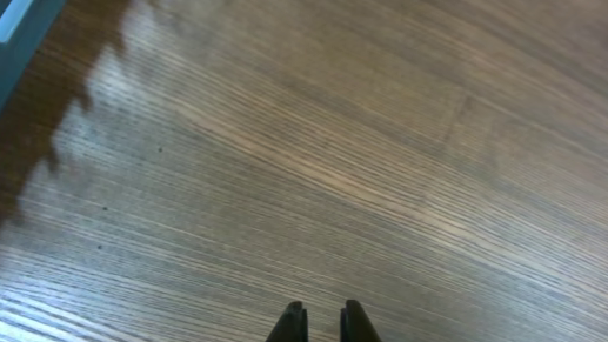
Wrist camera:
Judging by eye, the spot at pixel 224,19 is 0.236 m from the camera.
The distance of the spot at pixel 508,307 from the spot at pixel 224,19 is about 0.276 m.
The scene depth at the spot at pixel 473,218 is 0.262 m.
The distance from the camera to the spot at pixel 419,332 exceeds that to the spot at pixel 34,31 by 0.055 m.
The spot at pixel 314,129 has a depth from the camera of 0.244 m.
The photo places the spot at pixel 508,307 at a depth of 0.265 m.
